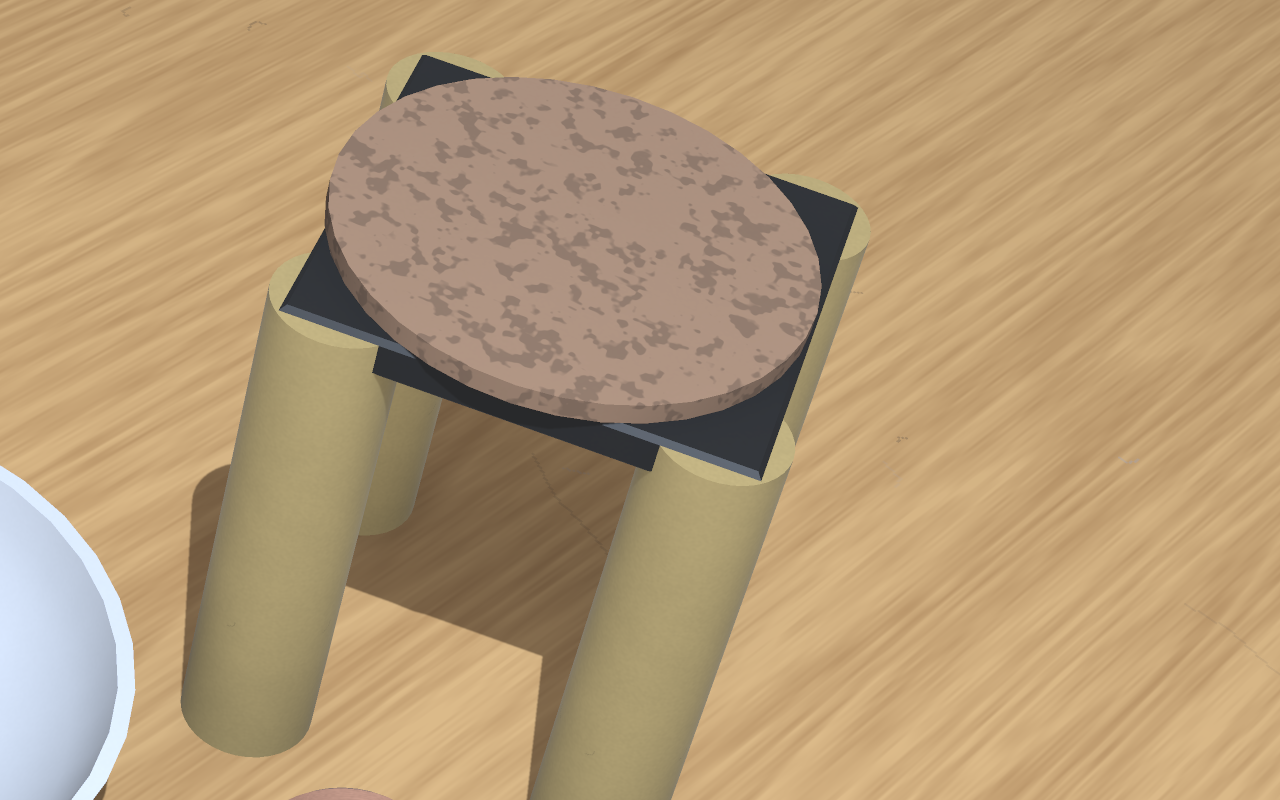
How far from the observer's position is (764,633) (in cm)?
68.7

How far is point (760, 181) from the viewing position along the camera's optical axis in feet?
2.028

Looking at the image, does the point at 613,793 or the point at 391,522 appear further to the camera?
the point at 391,522

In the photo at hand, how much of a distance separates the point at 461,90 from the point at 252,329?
0.392 feet

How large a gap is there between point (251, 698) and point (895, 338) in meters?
0.204

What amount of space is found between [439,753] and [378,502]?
0.190ft

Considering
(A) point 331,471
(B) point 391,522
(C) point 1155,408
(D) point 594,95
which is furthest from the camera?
(C) point 1155,408

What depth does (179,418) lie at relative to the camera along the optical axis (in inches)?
27.32

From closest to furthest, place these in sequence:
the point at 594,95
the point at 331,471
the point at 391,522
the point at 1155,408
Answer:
1. the point at 331,471
2. the point at 594,95
3. the point at 391,522
4. the point at 1155,408

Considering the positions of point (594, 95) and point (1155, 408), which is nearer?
point (594, 95)

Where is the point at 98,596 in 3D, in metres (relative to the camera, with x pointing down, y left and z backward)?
(0.035, 0.095, -0.609)

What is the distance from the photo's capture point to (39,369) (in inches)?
27.36

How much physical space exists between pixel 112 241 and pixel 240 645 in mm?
145

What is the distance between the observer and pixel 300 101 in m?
0.780

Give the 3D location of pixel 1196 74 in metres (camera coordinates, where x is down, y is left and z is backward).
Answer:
(-0.082, -0.141, -0.875)

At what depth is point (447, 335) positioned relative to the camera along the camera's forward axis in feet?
1.860

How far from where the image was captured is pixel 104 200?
2.423ft

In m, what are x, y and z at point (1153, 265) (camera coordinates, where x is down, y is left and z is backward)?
(-0.032, -0.120, -0.810)

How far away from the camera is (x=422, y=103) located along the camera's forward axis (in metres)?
0.612

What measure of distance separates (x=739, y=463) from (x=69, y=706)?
0.130 meters

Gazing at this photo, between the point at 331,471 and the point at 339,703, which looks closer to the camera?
the point at 331,471

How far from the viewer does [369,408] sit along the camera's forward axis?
22.80 inches

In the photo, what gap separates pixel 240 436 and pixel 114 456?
0.097 metres
